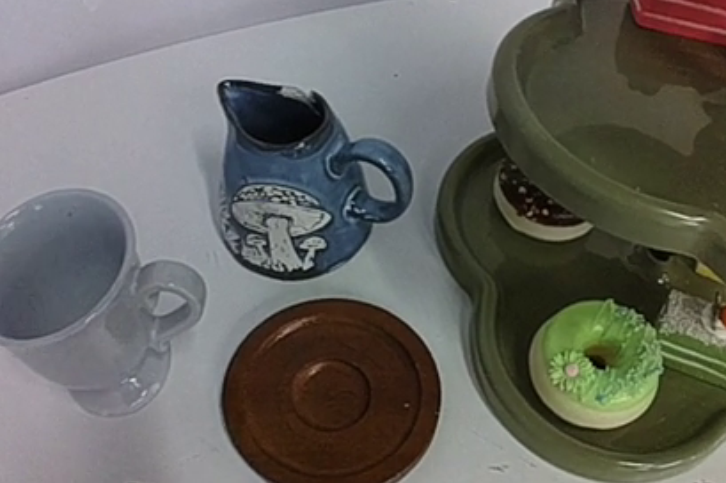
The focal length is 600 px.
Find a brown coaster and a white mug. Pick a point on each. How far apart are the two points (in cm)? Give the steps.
Brown coaster: at (331, 387), depth ≈ 29.3 cm
White mug: at (59, 290), depth ≈ 26.7 cm
Offset in the image plane ≈ 14.6 cm
Depth offset = 29.3 - 26.7 = 2.6 cm
Straight-line distance = sqrt(offset in the image plane^2 + depth offset^2) = sqrt(14.6^2 + 2.6^2) = 14.8 cm
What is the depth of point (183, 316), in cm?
26.2
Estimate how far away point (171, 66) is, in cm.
47.9
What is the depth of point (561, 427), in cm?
28.1
